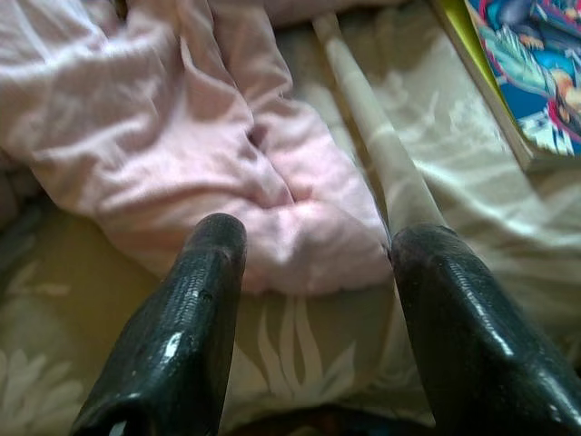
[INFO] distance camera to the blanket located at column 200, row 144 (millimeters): 202
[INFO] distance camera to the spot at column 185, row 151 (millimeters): 198
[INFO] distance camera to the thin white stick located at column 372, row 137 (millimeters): 235
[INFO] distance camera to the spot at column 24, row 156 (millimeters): 183
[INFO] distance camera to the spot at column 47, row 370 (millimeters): 203
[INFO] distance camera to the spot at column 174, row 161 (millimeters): 191
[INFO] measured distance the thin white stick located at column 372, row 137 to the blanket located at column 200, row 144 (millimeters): 109
